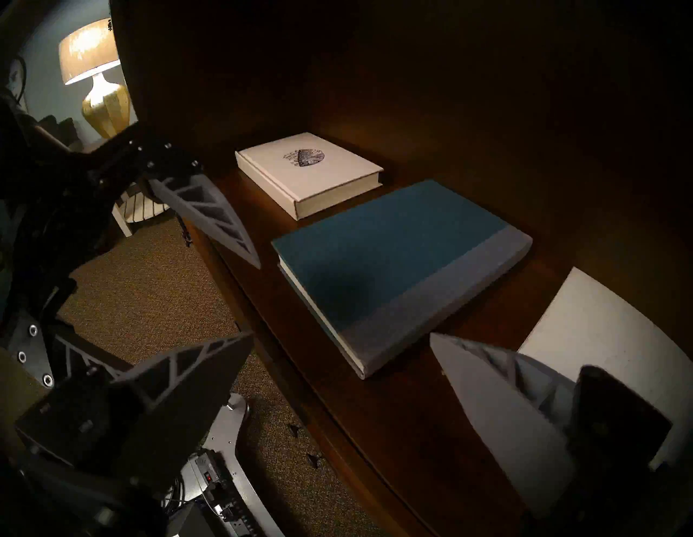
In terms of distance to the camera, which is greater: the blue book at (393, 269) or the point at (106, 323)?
Looks like the point at (106, 323).
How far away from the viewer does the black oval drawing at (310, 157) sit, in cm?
That's 44.0 cm.
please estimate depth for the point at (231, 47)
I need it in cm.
Roughly 40.0 cm from the viewpoint.
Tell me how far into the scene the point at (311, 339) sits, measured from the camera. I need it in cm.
Roughly 23.2 cm from the viewpoint.
